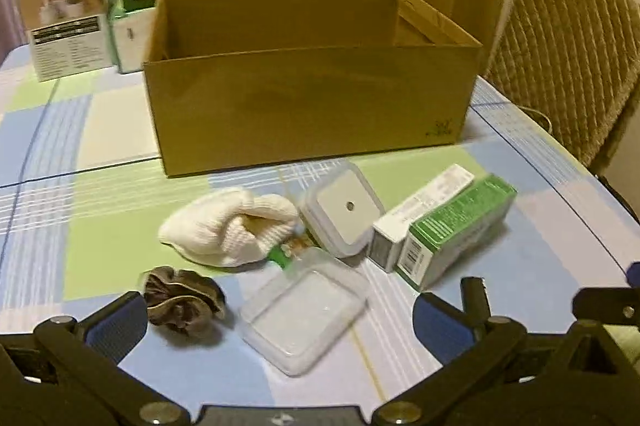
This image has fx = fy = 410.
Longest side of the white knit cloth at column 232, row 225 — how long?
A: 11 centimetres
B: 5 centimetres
A
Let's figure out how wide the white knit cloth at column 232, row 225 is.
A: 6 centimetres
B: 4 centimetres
A
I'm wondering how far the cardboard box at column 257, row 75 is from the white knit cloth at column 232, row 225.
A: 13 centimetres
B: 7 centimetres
A
